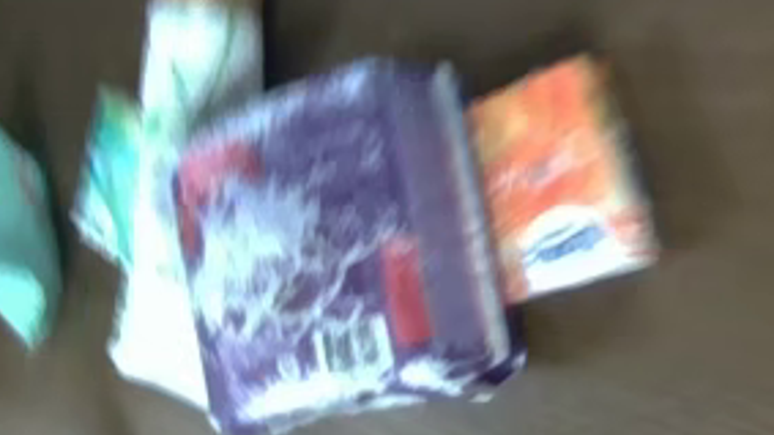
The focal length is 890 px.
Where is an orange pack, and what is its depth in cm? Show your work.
Position in the image: (572, 228)
Edge pixels: (530, 75), (586, 283)
Size in the image = sqrt((586 - 530)^2 + (283 - 75)^2) = 215 px
Actual size: about 7.7 cm
Distance = focal length * actual size / size in the image = 890 * 7.7 / 215 = 31.9 cm
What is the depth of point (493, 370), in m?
0.32
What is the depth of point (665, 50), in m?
0.32
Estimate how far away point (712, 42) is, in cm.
31.1
